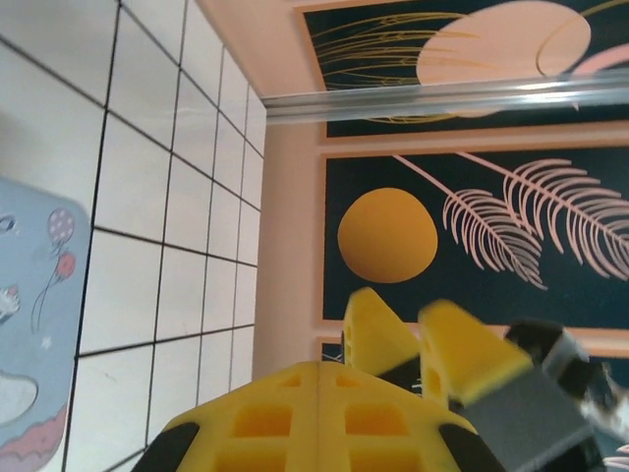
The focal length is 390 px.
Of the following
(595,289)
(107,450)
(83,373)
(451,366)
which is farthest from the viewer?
(595,289)

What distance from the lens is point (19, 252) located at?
16.7 cm

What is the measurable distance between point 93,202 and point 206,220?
0.196m

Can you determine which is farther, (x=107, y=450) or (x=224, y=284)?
(x=224, y=284)

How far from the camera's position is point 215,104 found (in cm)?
52.2

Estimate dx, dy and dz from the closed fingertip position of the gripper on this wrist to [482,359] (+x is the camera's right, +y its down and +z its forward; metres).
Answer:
(0.061, 0.011, 0.049)

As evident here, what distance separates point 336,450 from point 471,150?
2.403 ft

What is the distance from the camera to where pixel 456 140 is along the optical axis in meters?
0.713

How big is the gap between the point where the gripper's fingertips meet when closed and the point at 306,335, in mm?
635

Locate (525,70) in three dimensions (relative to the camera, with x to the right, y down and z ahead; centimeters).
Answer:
(35.9, -28.3, 64.9)

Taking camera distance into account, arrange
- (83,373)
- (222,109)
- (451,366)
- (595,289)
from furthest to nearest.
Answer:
(595,289) → (222,109) → (83,373) → (451,366)

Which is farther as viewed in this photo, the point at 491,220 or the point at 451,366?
the point at 491,220

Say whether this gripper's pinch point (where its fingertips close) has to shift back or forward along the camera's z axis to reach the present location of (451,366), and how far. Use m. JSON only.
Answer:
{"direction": "forward", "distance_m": 0.049}

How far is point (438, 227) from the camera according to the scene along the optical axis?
0.697 m

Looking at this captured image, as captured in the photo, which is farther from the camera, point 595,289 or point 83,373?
point 595,289

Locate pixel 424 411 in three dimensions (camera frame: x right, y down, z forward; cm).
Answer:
(1.9, 3.0, 6.8)

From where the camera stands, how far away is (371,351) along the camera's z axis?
25.1 centimetres

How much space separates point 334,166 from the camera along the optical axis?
754 mm

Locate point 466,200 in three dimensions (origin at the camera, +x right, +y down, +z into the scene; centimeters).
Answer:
(27.5, -6.8, 69.4)

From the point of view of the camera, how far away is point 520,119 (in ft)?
2.273

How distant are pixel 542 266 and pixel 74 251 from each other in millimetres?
683

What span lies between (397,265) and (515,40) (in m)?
0.396

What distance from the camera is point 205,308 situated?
498mm

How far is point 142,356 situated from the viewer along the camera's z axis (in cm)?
37.0

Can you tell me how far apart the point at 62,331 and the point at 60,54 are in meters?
0.207

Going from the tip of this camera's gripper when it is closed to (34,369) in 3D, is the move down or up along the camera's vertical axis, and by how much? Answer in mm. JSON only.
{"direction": "down", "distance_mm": 25}
